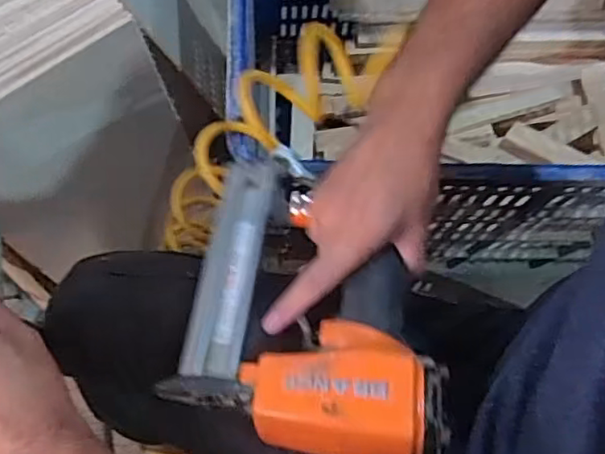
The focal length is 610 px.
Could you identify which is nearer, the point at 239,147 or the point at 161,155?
the point at 239,147

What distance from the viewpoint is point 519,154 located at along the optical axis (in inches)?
33.33

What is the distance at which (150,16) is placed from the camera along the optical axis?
0.989 meters

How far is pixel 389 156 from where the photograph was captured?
1.271 feet

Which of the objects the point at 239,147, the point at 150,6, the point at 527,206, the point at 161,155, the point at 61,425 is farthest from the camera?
the point at 150,6

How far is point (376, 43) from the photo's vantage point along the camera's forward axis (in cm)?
90.7

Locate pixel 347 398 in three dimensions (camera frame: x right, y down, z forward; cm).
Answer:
(2.4, 9.5, 33.9)

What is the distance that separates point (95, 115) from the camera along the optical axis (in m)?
0.643

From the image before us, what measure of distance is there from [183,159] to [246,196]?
0.321 metres

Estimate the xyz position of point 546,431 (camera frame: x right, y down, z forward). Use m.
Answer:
(0.121, 0.102, 0.317)

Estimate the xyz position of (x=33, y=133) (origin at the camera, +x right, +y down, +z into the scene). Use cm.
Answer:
(-28.2, -9.9, 61.1)

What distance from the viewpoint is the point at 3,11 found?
562mm

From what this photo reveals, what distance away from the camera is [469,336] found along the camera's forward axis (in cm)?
45.9

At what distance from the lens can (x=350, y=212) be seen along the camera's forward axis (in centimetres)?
38.6

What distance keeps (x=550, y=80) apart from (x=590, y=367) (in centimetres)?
73.8

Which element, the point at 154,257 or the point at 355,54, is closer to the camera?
the point at 154,257

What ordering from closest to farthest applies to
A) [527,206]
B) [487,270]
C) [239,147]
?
1. [239,147]
2. [527,206]
3. [487,270]

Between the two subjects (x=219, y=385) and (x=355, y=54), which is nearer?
(x=219, y=385)

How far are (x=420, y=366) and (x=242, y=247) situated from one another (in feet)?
0.507

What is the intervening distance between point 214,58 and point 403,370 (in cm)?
65.8

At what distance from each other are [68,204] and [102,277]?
24.0 centimetres

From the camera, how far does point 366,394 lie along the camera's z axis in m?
0.340

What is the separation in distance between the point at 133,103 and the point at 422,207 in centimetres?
39.1
